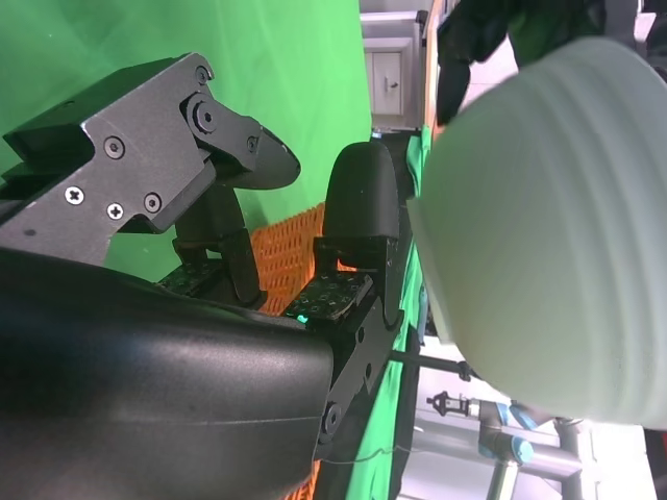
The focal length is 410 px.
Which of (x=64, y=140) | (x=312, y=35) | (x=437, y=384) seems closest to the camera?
(x=64, y=140)

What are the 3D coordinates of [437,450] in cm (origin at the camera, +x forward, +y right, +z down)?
(162.4, 39.8, 81.5)

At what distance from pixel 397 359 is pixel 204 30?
2.449 feet

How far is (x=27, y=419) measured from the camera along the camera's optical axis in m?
0.047

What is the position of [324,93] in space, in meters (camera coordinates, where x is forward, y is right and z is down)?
(0.585, -0.020, -0.226)

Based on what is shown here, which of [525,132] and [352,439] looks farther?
[352,439]

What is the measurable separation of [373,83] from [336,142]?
73.79 inches

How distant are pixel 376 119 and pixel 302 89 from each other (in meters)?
2.115

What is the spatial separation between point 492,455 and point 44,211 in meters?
1.590

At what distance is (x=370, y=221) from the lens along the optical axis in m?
0.128

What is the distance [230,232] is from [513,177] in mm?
112

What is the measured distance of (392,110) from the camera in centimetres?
245.8

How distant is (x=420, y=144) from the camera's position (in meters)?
1.371

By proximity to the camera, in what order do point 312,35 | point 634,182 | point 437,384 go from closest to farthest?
point 634,182, point 312,35, point 437,384

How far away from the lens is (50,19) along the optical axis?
7.43 inches

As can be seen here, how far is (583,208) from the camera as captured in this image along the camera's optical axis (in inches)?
5.66

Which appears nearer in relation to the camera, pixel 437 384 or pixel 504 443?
pixel 504 443

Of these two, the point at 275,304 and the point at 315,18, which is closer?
the point at 275,304

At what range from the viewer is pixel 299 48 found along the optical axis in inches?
18.95

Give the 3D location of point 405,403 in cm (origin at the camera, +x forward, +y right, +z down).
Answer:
(122.7, 20.5, 47.1)

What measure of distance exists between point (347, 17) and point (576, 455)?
171.7 cm

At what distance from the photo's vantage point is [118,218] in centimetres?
7.3

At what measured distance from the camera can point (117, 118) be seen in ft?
0.237
